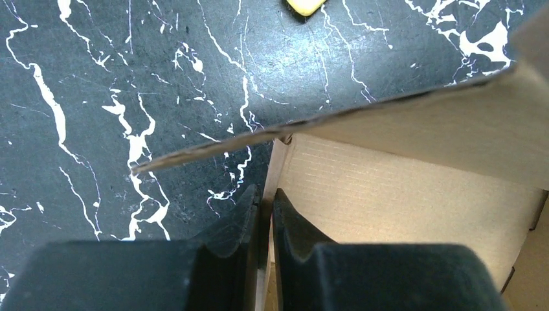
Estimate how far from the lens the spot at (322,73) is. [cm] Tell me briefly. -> Relative to the camera, the spot at (322,73) sits at a depth of 16.6cm.
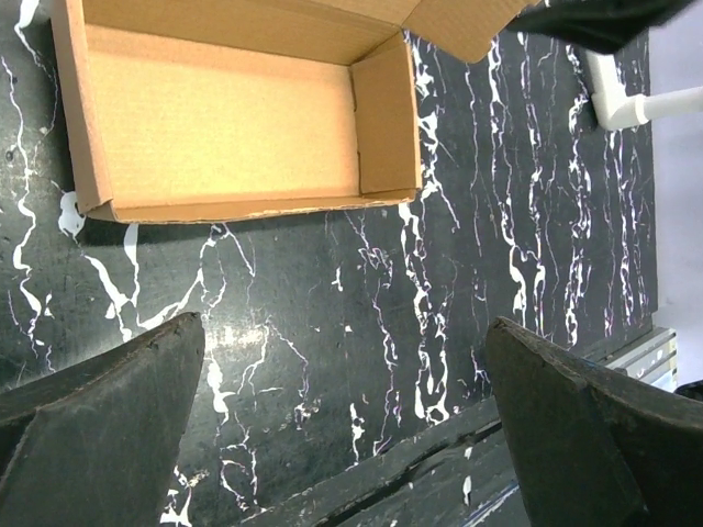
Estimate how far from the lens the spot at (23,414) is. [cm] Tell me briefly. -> Relative to the camera, the spot at (23,414) sits at a depth of 7.1cm.
